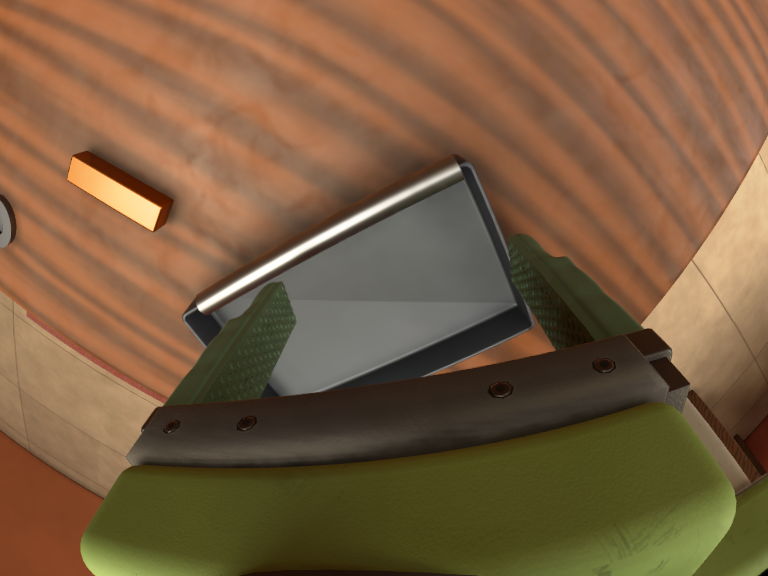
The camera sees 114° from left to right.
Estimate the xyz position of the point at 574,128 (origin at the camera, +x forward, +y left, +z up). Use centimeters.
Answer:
(23.0, -13.2, 11.1)

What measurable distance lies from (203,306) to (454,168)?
17.3 cm

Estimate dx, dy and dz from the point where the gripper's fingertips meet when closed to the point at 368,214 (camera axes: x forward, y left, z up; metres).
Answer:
(0.020, 0.015, 0.036)

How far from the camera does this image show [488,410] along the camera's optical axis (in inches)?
2.44

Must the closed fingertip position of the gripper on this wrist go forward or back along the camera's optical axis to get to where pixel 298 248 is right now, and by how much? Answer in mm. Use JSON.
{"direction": "forward", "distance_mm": 28}

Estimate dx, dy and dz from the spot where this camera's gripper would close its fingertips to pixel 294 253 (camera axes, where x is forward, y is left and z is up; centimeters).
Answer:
(2.9, 5.7, 1.6)

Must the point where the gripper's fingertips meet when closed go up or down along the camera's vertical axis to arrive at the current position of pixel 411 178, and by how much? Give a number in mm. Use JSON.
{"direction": "up", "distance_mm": 55}

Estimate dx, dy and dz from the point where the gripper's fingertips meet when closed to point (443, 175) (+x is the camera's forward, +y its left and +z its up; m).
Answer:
(0.012, -0.025, 0.056)

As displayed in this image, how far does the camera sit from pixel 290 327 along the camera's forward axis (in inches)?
7.29

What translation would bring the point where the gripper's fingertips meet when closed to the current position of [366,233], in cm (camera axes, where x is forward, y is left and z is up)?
(7.2, 1.8, 3.3)

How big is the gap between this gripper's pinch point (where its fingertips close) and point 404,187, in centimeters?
5.3

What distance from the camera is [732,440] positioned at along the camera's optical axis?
111.6 centimetres

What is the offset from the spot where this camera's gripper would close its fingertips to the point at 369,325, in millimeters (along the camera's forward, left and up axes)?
(106, 17, -32)

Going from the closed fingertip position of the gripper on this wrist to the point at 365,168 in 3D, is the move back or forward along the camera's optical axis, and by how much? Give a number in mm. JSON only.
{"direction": "forward", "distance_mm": 56}

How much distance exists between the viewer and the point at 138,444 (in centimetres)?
7.0

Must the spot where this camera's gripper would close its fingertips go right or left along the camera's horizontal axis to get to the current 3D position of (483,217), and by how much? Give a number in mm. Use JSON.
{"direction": "right", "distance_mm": 61}

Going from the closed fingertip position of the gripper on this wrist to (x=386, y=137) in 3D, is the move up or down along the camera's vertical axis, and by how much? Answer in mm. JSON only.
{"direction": "up", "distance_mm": 92}

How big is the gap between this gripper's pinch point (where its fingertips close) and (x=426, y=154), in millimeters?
101
